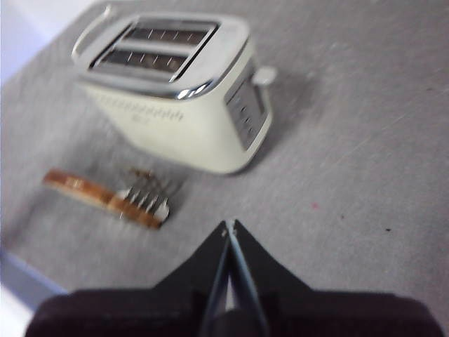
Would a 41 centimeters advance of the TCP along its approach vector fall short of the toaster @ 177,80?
Nope
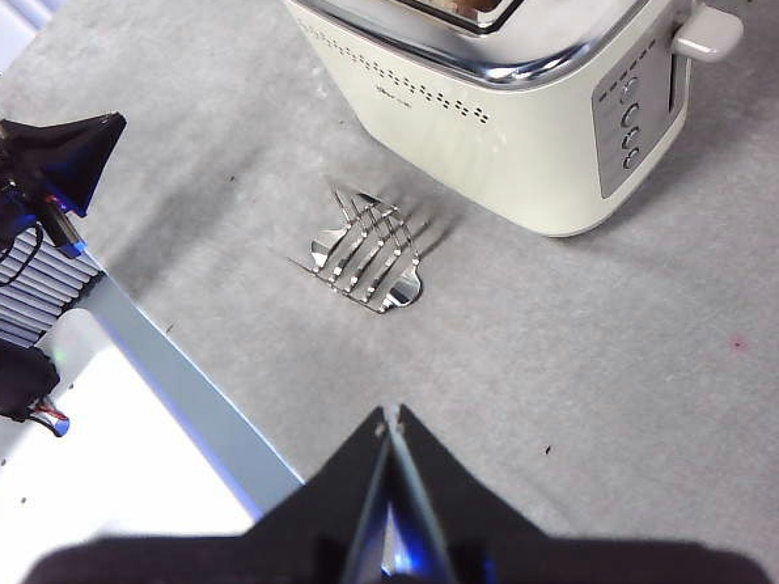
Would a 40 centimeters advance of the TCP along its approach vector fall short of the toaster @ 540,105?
Nope
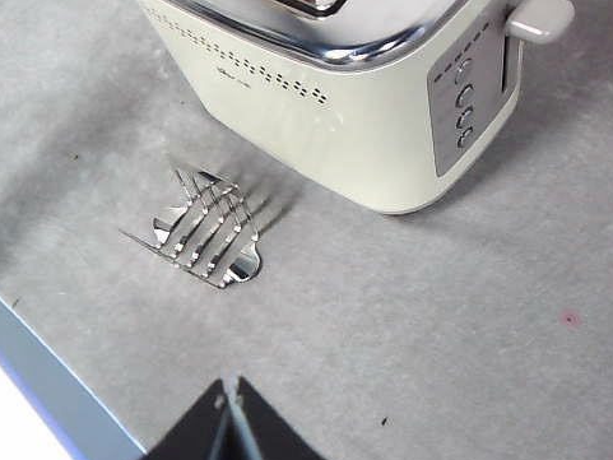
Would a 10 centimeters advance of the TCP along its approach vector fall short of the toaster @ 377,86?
Yep
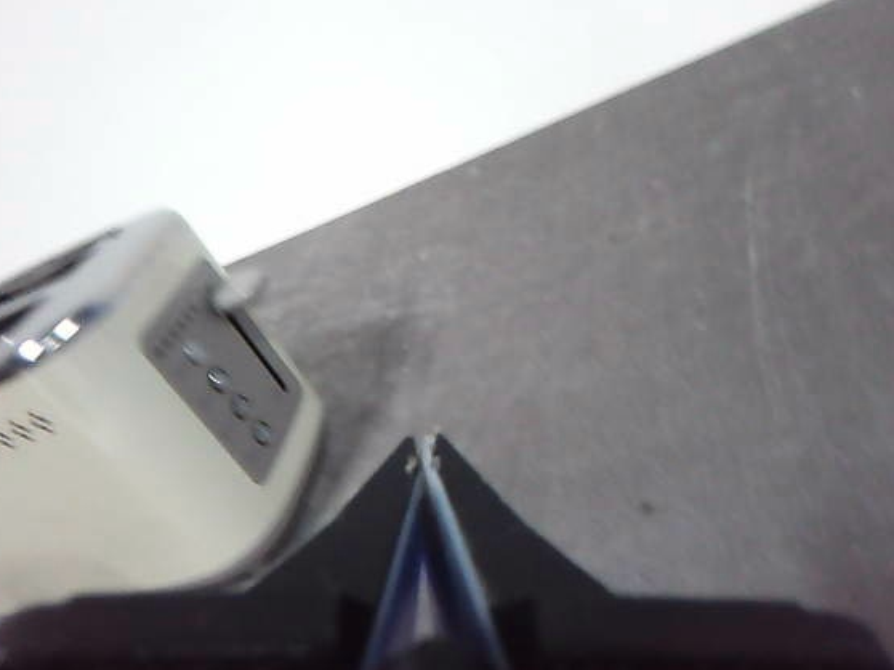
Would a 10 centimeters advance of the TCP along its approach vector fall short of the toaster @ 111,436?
Yep
